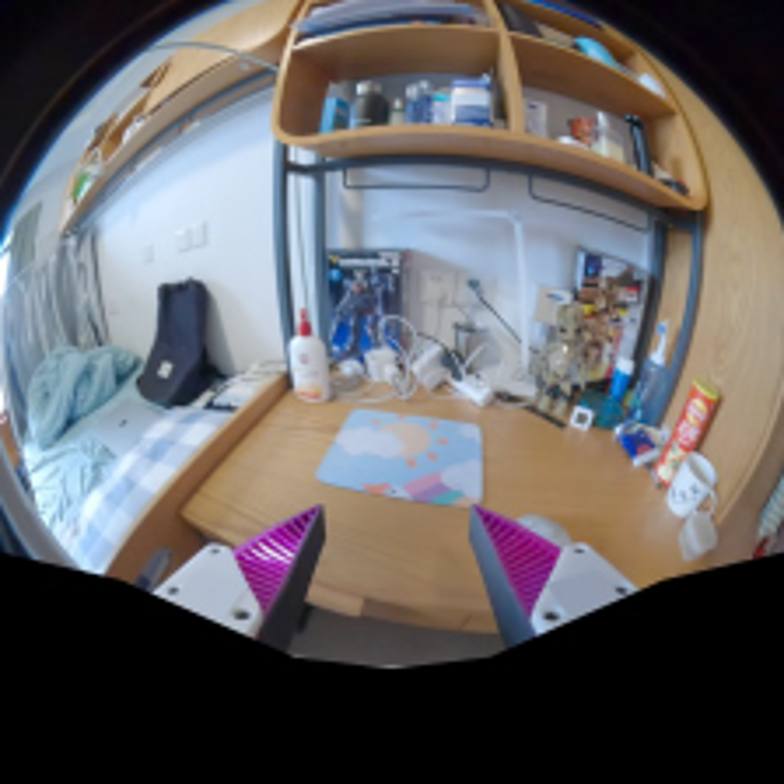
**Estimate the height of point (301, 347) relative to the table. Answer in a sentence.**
Point (301, 347) is 13.1 cm above the table.

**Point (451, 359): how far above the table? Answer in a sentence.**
Relative to the table, the height of point (451, 359) is 8.9 cm.

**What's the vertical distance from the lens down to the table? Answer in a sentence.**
The lens's height over the table is 35.8 cm.

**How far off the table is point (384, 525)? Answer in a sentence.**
Point (384, 525) is 0.0 cm above the table.

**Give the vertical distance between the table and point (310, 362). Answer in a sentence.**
Point (310, 362) is 9.8 cm above the table.

